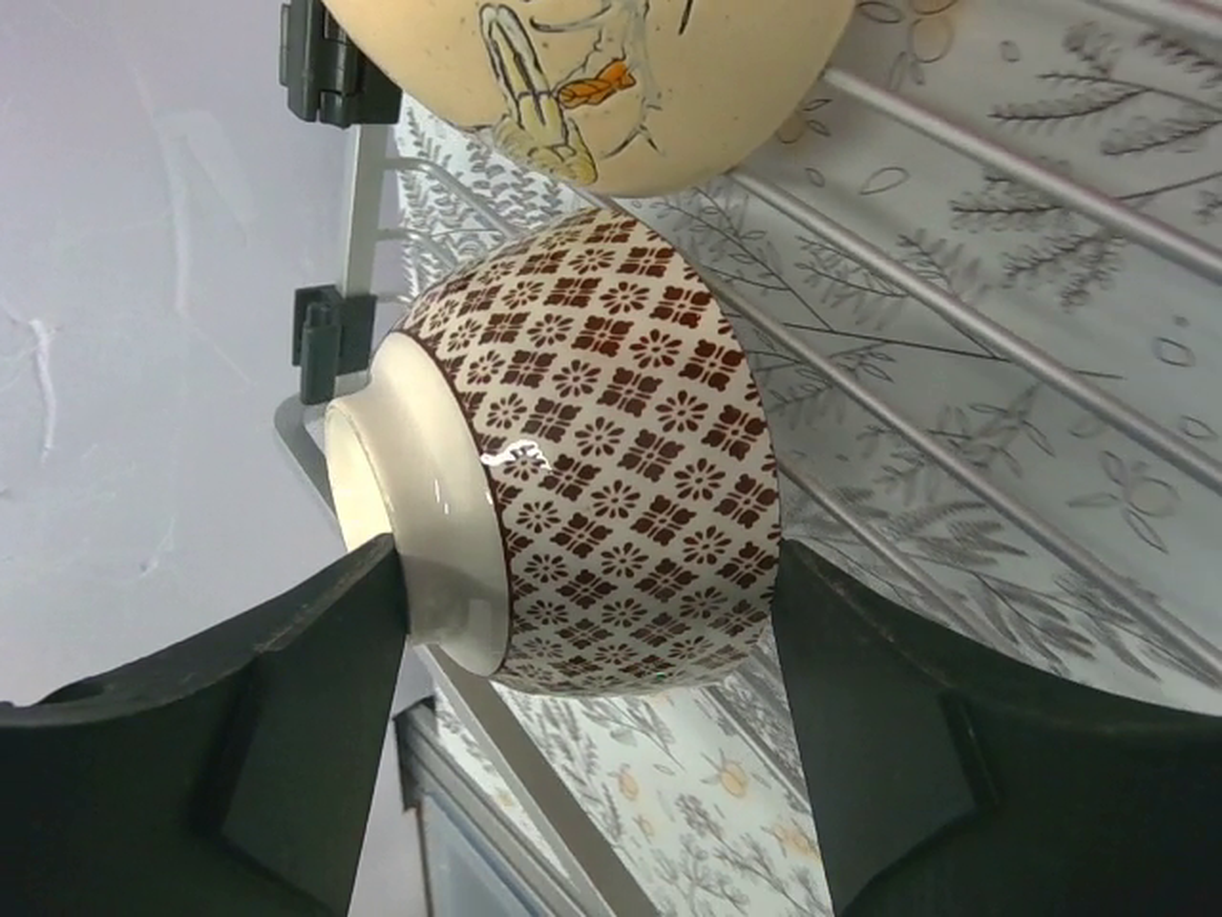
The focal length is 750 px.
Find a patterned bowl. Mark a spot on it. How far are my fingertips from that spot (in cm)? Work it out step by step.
Where the fingertips would meet: pixel (589, 556), depth ≈ 14.9 cm
Patterned bowl: pixel (558, 444), depth ≈ 12.1 cm
Ahead = object depth − fingertip depth = 12.1 − 14.9 = -2.8 cm
Right of the fingertips ≈ -0.5 cm
Down from the fingertips ≈ -2.1 cm
Straight-line distance = √(ahead² + right² + down²) = √((-2.8)² + (-0.5)² + (-2.1)²) = 3.5 cm
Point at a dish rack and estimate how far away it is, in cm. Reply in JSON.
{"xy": [566, 826], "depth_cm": 17.5}
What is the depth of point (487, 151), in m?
0.277
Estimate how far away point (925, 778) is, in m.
0.077
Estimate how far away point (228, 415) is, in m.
0.350
